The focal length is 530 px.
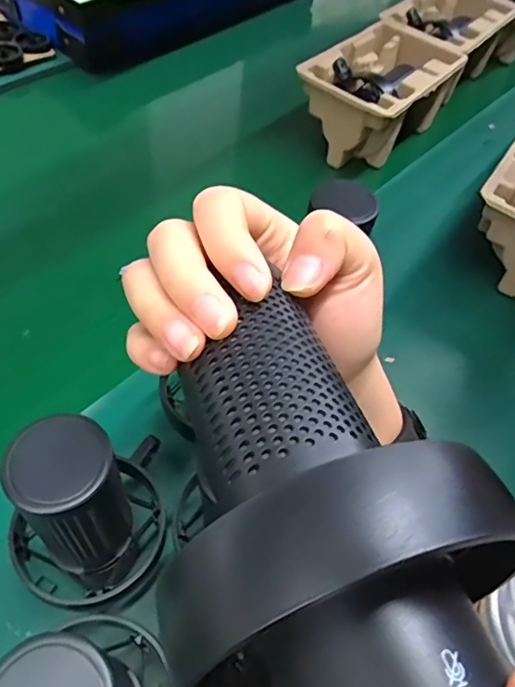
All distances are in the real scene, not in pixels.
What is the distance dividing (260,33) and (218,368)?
1.130m

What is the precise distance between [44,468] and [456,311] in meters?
0.471

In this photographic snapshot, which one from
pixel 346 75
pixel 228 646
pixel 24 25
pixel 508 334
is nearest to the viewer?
pixel 228 646

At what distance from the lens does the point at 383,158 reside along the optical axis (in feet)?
2.345

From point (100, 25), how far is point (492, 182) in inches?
23.40

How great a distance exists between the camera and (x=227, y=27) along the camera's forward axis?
100.2cm

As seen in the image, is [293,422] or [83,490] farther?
[83,490]

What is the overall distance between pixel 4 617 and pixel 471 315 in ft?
1.707

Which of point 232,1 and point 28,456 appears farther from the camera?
point 232,1

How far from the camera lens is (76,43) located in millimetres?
764

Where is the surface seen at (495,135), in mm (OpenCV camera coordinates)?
(346, -303, 765)

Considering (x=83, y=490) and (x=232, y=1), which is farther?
(x=232, y=1)

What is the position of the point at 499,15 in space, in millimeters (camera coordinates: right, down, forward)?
(352, -478, 765)

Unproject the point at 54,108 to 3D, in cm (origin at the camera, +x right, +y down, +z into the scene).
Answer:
(-32.5, -37.5, 84.0)

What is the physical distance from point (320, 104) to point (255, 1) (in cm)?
46.8

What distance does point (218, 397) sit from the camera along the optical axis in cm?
16.5

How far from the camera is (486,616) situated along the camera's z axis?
0.313 metres

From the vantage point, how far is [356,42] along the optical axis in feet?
2.331

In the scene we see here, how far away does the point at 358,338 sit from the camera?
22.3 centimetres

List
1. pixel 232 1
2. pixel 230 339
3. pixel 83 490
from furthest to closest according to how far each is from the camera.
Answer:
pixel 232 1 > pixel 83 490 > pixel 230 339

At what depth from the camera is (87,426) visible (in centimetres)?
28.5

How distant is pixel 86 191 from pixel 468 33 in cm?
86.6

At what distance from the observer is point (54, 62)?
79.2cm
